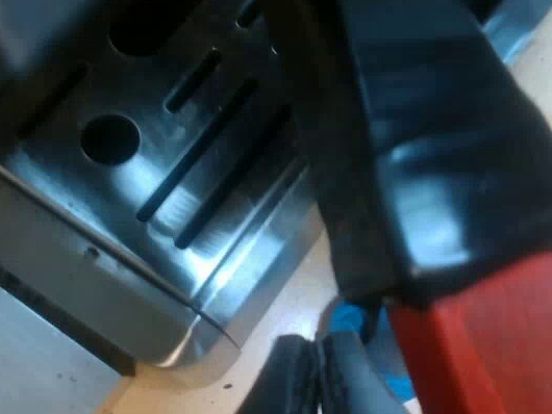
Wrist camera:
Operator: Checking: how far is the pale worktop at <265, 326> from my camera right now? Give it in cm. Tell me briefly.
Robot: 25.9 centimeters.
